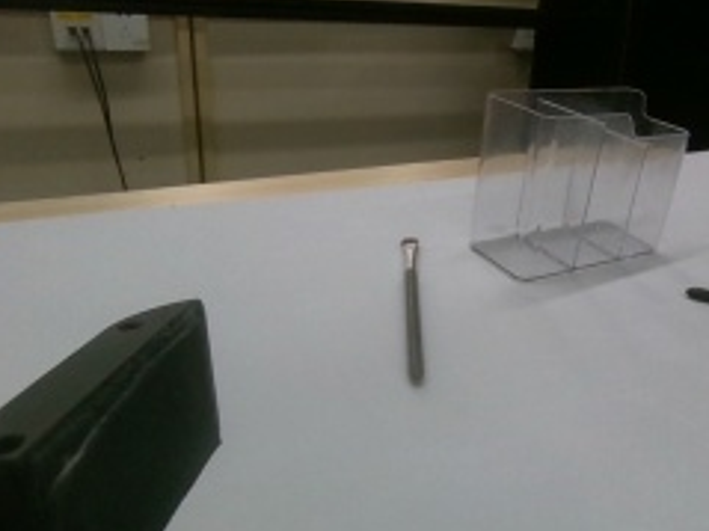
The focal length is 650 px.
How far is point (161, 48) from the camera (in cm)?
133.6
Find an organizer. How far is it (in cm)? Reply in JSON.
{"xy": [579, 158], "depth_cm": 36.3}
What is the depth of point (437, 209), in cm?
47.7
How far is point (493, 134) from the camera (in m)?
0.383
